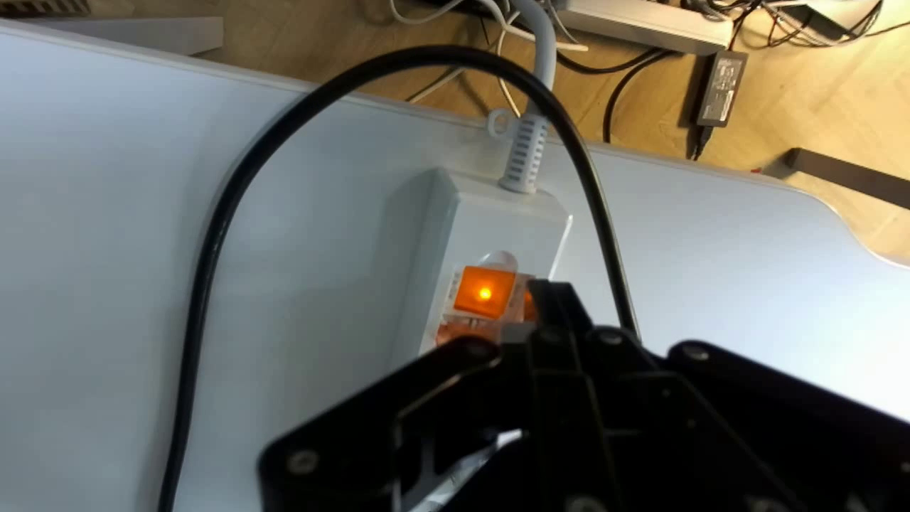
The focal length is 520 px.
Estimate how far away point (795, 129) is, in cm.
108.1
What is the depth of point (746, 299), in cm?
28.0
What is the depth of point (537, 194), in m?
0.207
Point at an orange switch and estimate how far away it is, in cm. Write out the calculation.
Pixel: (485, 289)
Endpoints: (459, 284), (509, 297)
Size in pixels = sqrt((509 - 459)^2 + (297 - 284)^2) = 52 px
Physical size: about 2.0 cm
Depth = focal length * physical size / size in pixels = 520 * 2.0 / 52 = 20.0 cm
